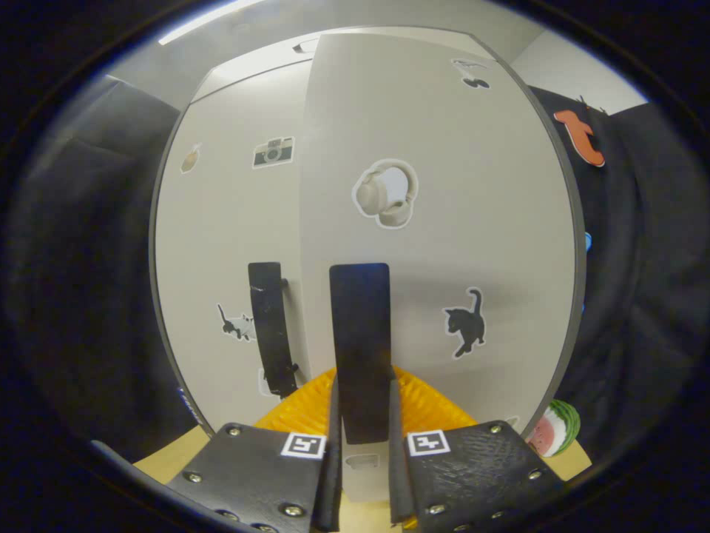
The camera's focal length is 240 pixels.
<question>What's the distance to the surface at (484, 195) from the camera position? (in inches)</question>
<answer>6.8 in.</answer>
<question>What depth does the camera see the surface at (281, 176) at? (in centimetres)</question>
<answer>25.1 cm.</answer>
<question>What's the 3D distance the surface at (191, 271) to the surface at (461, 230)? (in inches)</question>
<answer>13.7 in.</answer>
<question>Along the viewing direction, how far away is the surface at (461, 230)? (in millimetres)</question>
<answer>181 mm.</answer>
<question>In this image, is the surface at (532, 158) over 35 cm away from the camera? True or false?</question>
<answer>False.</answer>
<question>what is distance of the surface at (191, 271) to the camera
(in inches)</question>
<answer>11.4 in.</answer>
